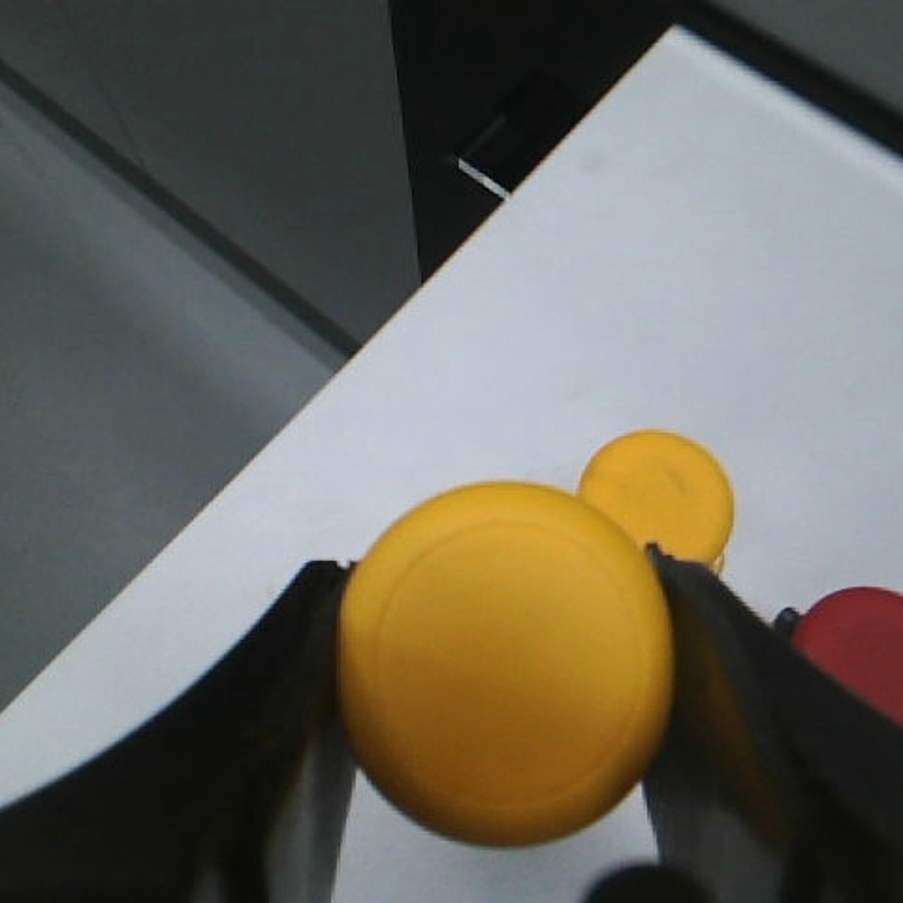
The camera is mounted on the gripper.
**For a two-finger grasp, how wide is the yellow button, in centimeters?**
3.8

